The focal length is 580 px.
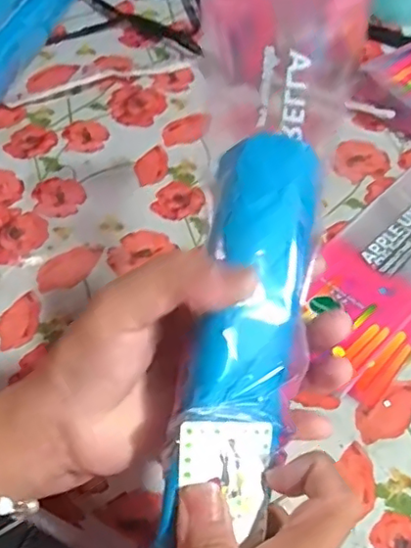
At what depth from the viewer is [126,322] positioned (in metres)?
0.219

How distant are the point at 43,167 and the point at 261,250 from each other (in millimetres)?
280

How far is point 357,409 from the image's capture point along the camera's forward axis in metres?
0.351

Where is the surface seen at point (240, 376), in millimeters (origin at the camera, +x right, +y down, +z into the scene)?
(13, 41, 223)

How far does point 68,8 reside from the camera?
0.589 meters

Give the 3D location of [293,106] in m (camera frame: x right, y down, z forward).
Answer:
(0.040, -0.075, 0.295)

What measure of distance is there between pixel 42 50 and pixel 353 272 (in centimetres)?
34.7

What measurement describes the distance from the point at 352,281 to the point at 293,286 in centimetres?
18.5

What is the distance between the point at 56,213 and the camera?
435mm

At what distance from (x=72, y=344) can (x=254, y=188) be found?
9.6 centimetres

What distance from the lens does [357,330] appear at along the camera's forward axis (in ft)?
1.271

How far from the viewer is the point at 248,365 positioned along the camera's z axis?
0.225 metres

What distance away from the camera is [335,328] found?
0.834 feet

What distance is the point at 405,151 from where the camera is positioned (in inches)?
20.31

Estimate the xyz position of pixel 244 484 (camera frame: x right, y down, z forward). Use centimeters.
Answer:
(1.5, 8.2, 21.4)

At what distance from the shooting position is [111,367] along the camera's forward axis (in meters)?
0.224

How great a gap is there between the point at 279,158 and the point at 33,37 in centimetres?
38.0

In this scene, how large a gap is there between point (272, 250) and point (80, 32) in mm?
423
